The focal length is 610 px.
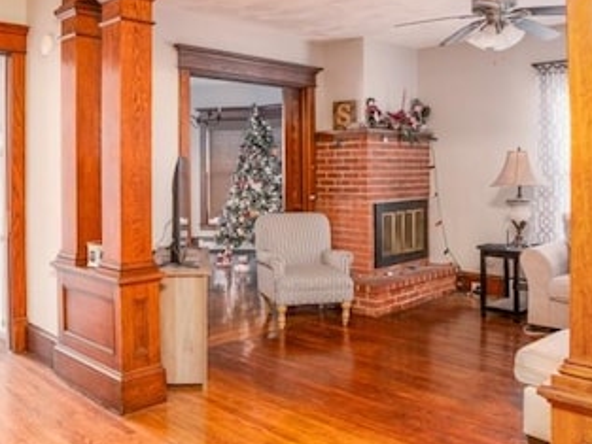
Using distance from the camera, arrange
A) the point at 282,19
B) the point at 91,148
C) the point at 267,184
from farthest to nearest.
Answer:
the point at 267,184 > the point at 282,19 > the point at 91,148

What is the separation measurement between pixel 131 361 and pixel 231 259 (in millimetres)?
4282

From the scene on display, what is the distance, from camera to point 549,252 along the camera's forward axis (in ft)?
16.5

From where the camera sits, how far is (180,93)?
4657mm

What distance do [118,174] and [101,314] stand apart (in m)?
0.81

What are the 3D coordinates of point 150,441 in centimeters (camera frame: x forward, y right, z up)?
(297, -71, -104)

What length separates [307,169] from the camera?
19.6 ft

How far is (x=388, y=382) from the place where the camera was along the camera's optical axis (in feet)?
12.7

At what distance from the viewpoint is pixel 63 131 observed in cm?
365

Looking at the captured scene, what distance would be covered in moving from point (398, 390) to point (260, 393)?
31.9 inches

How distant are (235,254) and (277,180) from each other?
1054mm

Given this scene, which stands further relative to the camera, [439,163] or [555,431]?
[439,163]

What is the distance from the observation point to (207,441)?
299 cm

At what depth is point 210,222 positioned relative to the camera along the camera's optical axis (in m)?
8.14

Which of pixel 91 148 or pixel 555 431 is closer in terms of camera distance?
pixel 555 431

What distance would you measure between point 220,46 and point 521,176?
2834 millimetres

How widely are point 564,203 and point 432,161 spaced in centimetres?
136

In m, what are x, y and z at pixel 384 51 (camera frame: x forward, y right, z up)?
(6.08, 0.87, 1.71)

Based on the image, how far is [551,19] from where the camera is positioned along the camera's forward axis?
528cm

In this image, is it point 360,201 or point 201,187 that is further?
point 201,187

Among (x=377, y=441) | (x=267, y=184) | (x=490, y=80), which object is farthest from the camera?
(x=267, y=184)

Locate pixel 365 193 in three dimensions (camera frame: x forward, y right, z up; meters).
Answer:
(5.74, 0.63, 0.28)

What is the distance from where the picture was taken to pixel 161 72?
453cm
